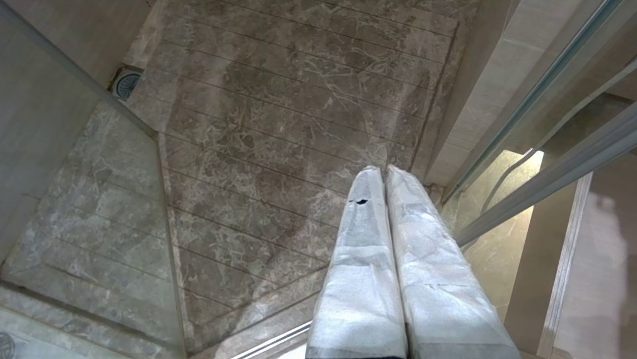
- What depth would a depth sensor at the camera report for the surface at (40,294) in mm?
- 830 mm
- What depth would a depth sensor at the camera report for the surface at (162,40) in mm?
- 1050 mm
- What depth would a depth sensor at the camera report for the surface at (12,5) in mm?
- 756 mm
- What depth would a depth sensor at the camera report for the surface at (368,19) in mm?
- 1033 mm
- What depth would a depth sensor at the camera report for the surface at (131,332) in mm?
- 789 mm
